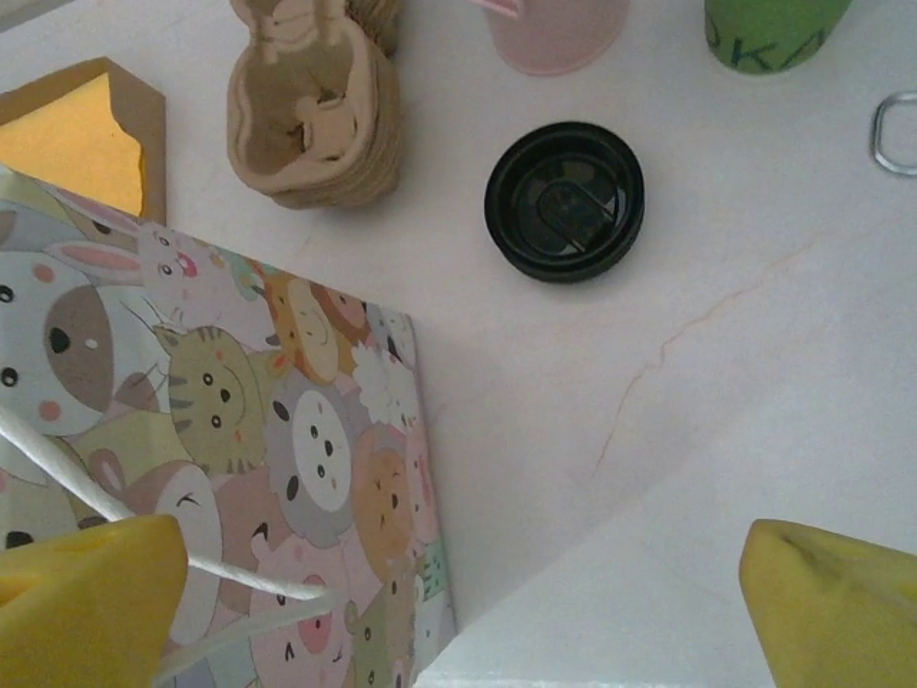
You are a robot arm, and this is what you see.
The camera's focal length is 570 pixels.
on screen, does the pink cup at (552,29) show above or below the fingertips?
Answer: above
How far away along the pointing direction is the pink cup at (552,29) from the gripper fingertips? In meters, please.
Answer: 0.31 m
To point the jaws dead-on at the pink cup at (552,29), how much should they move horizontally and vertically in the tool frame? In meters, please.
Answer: 0.05 m to the right, then 0.09 m up
